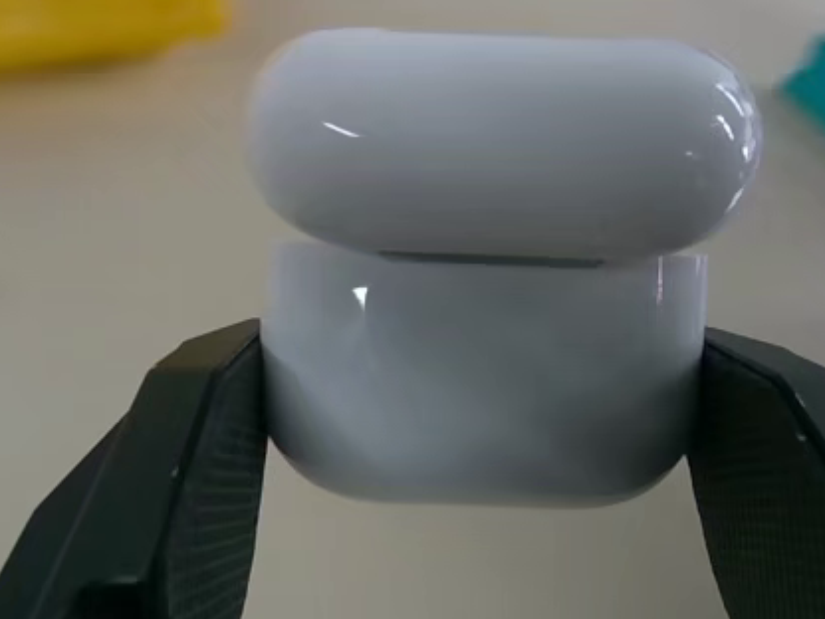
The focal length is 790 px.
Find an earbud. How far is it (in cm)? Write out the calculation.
Location: (397, 141)
Edge pixels: (249, 137), (759, 155)
Apparent size = sqrt((759 - 249)^2 + (155 - 137)^2) = 510 px
True size: about 4.9 cm
Depth = focal length * true size / apparent size = 790 * 4.9 / 510 = 7.6 cm
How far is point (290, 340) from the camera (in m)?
0.087
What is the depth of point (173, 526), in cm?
6.3
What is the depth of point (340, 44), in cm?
7.6
